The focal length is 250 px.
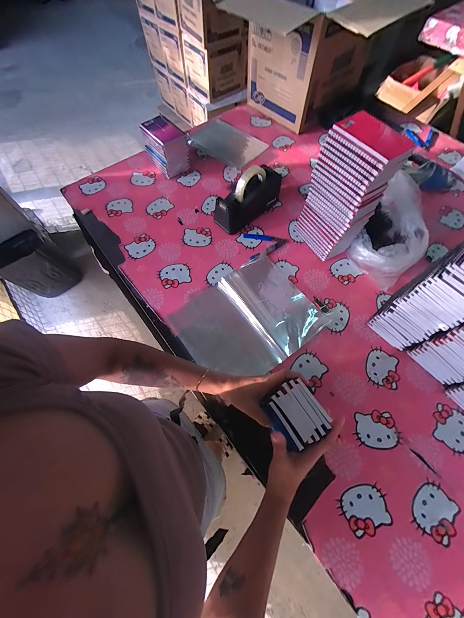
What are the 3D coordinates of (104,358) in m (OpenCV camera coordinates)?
(-0.208, 0.081, 0.401)

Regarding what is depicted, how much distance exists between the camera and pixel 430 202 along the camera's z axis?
30.94 inches

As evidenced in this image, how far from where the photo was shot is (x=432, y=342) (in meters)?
0.500

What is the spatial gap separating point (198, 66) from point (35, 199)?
1.784 metres

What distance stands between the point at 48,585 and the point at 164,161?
3.057 ft

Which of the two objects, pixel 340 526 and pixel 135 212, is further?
pixel 135 212

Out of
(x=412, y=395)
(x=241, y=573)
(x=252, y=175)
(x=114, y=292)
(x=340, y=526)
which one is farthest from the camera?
(x=114, y=292)

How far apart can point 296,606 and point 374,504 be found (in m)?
1.121

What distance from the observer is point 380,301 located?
0.639 m

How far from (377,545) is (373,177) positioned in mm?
660

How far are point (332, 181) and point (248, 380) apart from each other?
1.507 ft

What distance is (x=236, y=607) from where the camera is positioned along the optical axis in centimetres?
31.4

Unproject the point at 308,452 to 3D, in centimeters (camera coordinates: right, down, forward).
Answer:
(12.1, 22.9, 39.2)

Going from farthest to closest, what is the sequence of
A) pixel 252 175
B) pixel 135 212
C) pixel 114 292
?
pixel 114 292 > pixel 135 212 > pixel 252 175

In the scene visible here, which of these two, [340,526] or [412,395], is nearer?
[340,526]

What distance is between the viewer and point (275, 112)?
3.254 ft

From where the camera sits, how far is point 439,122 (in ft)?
6.425

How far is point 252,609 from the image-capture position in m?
0.317

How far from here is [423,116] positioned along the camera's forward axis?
1.923m

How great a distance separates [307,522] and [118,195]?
3.258 ft

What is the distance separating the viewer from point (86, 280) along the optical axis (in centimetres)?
178.3

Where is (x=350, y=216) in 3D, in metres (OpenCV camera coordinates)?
(0.260, -0.204, 0.541)
